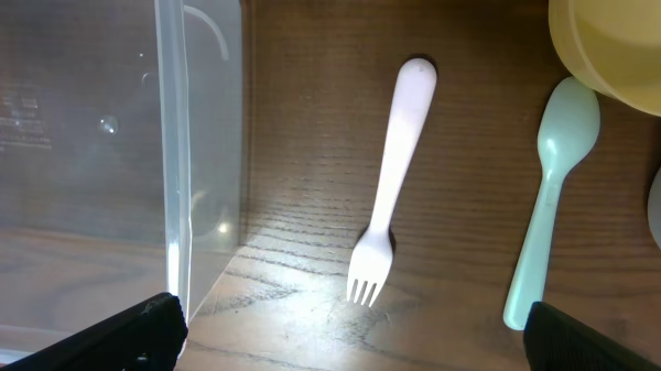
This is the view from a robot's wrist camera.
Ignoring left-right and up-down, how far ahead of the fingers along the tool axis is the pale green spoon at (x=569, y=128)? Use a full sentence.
The forward distance from the fingertips along the tool axis to the pale green spoon at (x=569, y=128) is 0.125 m.

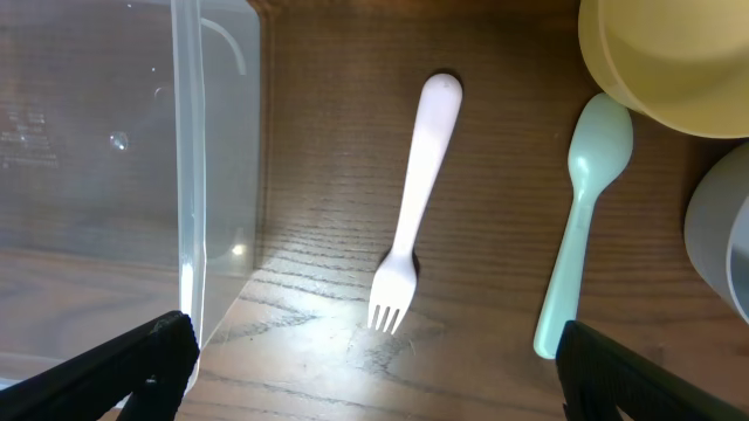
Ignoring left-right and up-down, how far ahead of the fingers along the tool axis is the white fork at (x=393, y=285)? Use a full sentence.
The forward distance from the fingertips along the tool axis to the white fork at (x=393, y=285) is 0.115 m.

